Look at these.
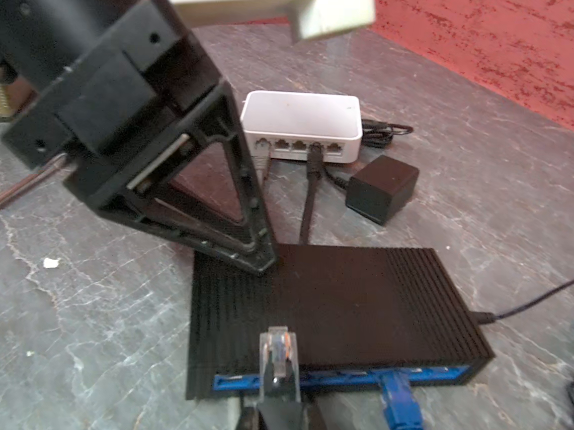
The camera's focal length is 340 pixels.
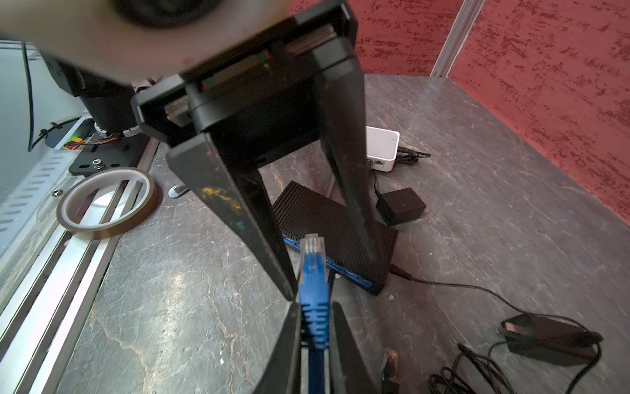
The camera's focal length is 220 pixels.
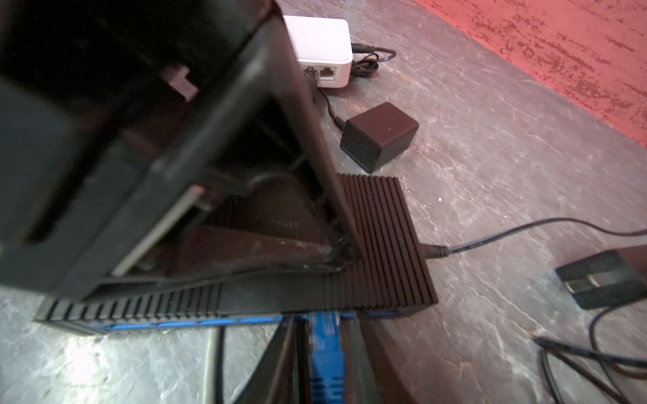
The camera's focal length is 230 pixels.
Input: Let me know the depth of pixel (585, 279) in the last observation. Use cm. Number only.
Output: 13.6
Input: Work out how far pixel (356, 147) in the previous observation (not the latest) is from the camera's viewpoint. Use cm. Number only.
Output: 9.3
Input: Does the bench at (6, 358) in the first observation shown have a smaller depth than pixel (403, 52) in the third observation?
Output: yes
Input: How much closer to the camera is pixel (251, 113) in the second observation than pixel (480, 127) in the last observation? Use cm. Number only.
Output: 15.1
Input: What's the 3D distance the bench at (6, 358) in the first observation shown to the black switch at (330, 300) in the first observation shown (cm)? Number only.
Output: 15.2
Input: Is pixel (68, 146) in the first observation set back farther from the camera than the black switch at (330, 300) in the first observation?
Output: no
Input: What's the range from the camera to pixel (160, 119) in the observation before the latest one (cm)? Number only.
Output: 10.0
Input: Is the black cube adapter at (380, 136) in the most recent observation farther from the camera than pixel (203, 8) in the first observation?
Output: yes
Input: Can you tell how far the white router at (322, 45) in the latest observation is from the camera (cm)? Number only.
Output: 20.1
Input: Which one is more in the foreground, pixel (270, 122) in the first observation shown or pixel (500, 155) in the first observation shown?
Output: pixel (270, 122) in the first observation shown
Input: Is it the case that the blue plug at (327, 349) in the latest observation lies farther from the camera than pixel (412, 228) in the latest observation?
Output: no
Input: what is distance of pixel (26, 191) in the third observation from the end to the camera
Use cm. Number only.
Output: 22.5
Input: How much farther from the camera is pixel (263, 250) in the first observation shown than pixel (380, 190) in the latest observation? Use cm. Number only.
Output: 3.6
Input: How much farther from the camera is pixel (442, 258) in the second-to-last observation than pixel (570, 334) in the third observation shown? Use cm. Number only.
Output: 13.7
